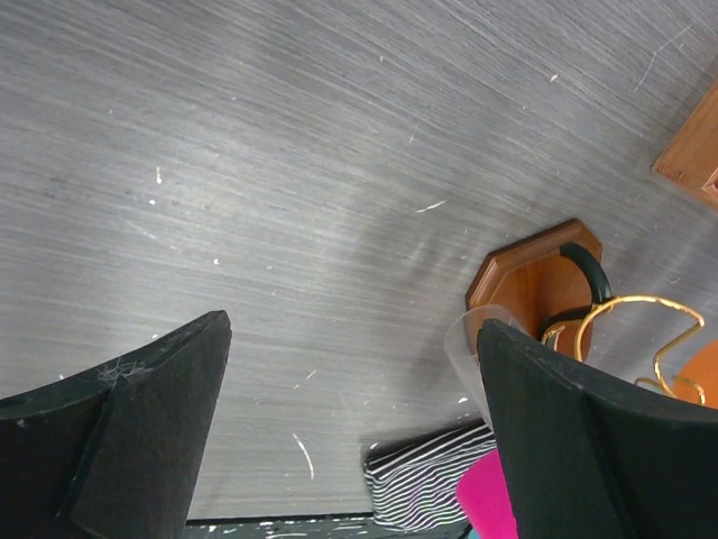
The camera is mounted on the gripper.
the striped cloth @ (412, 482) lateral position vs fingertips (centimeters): right: 6.2
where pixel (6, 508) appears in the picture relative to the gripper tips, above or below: below
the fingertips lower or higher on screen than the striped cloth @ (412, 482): higher
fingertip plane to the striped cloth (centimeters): 5.0
